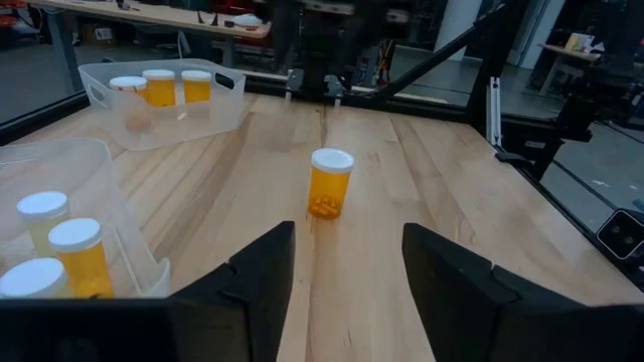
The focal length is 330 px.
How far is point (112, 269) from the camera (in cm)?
25.8
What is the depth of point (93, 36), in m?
3.404
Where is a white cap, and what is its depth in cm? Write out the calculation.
Position in the image: (332, 160)
Endpoints: (312, 160), (353, 160)
Apparent span = 353 - 312 = 41 px
Actual span ≈ 4.3 cm
Distance = focal length · actual span / apparent span = 330 · 4.3 / 41 = 34.6 cm
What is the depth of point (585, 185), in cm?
234.3
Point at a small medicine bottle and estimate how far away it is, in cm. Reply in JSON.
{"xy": [43, 207], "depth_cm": 21.5}
